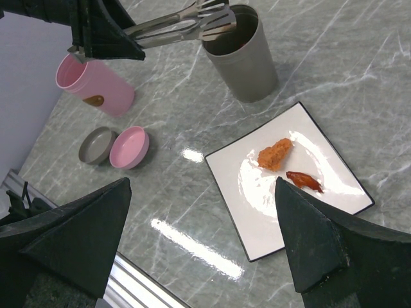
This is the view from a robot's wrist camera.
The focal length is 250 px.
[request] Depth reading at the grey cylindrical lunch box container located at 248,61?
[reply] 42.3 centimetres.
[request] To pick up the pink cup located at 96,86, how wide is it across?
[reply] 10.3 centimetres.
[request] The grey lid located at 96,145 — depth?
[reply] 67.9 centimetres.
